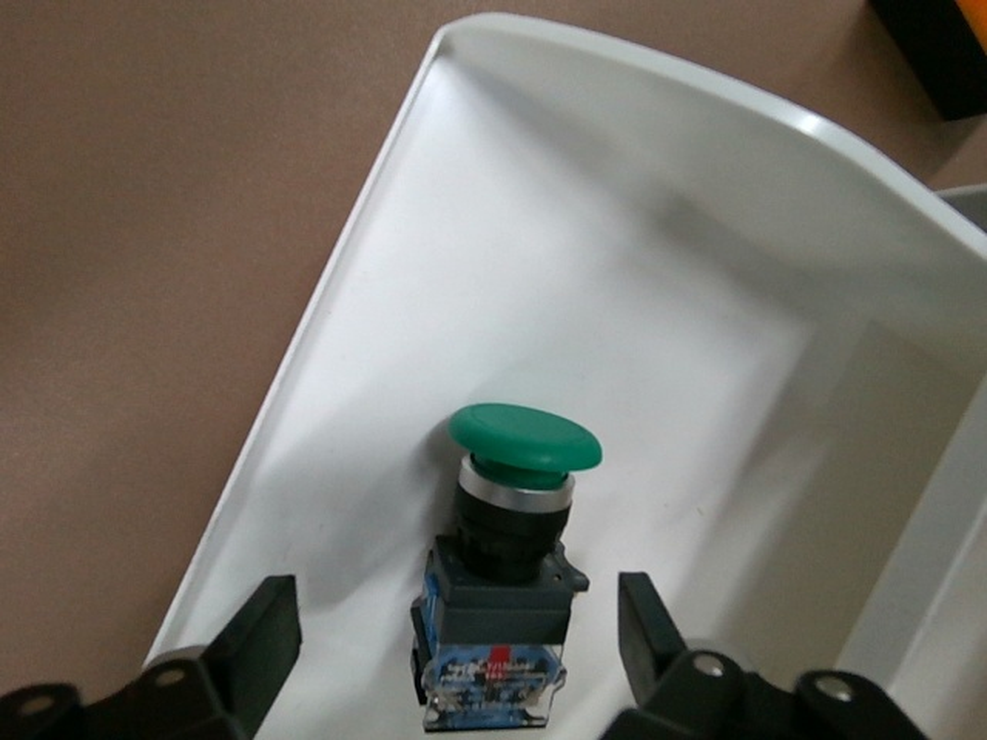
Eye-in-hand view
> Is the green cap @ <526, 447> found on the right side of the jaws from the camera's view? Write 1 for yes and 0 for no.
1
